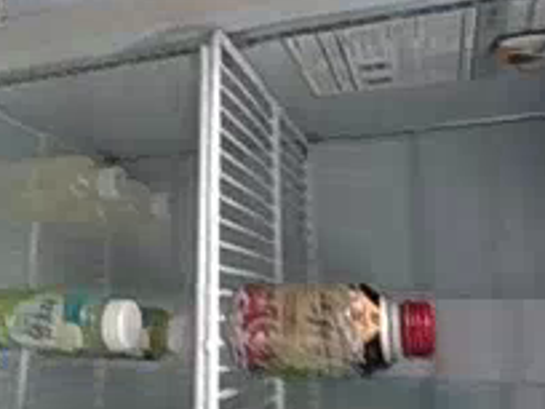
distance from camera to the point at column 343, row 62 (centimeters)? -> approximately 50.7 cm
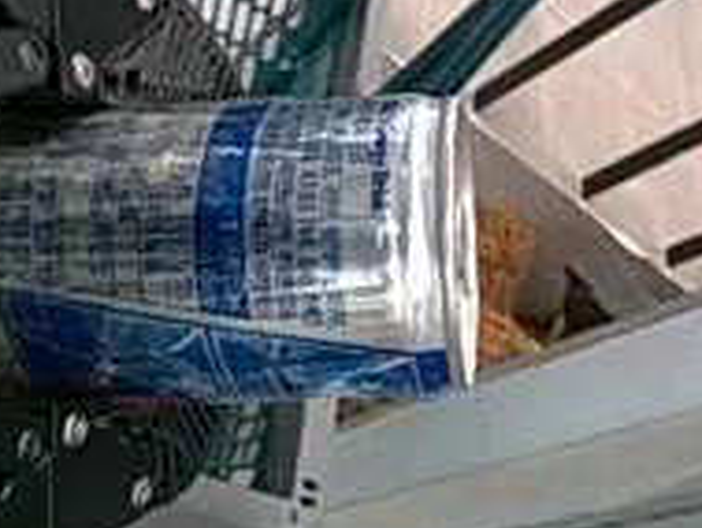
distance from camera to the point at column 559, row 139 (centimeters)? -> approximately 140.2 cm
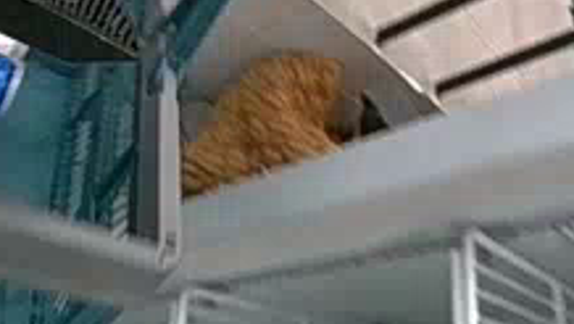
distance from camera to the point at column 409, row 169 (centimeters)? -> approximately 32.3 cm
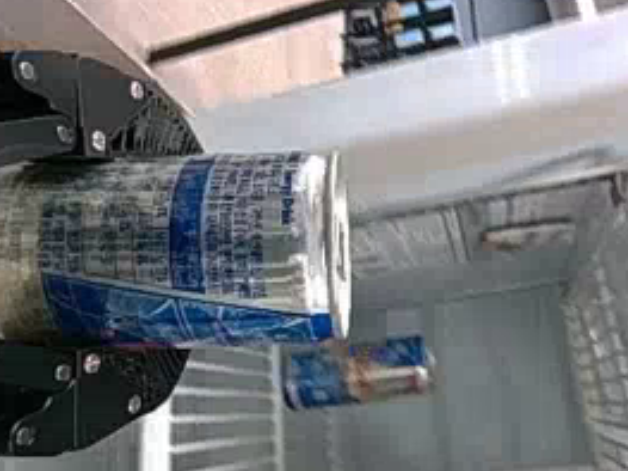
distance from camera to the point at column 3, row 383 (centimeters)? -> approximately 11.1 cm
